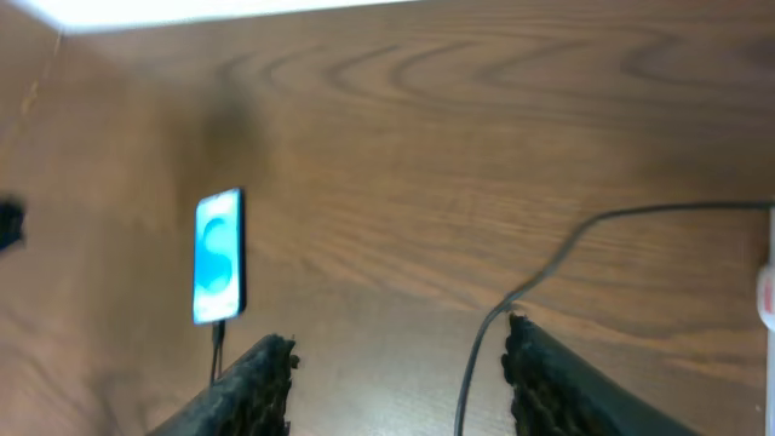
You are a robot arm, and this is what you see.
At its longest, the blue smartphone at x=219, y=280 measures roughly 6.3 inches.
